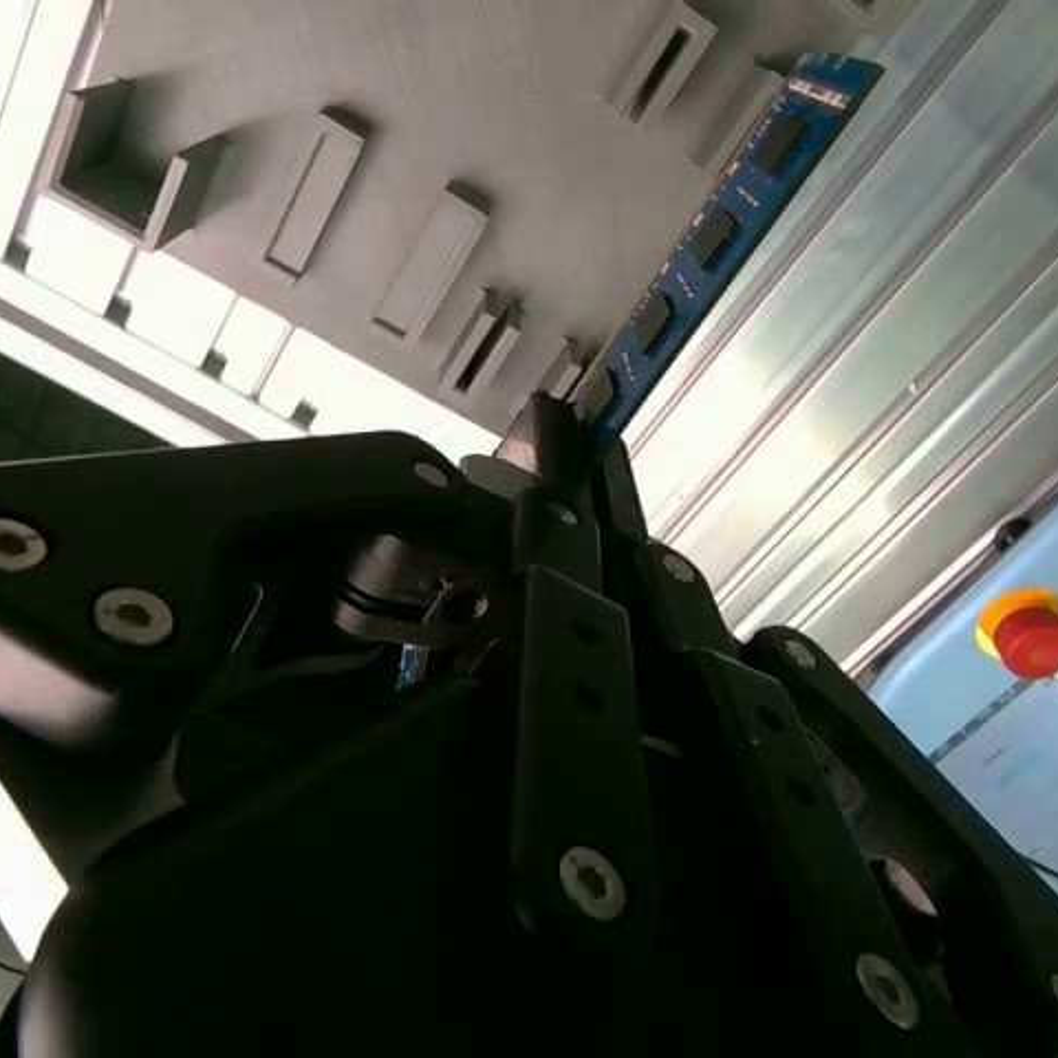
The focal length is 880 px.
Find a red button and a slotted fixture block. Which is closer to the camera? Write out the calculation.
Red button: at (1039, 644), depth ≈ 34.4 cm
Slotted fixture block: at (142, 199), depth ≈ 29.3 cm
Compare the depths: 29.3 < 34.4
Closer to the camera: slotted fixture block
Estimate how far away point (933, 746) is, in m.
0.399
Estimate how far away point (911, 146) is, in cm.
29.7
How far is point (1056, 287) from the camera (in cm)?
32.2
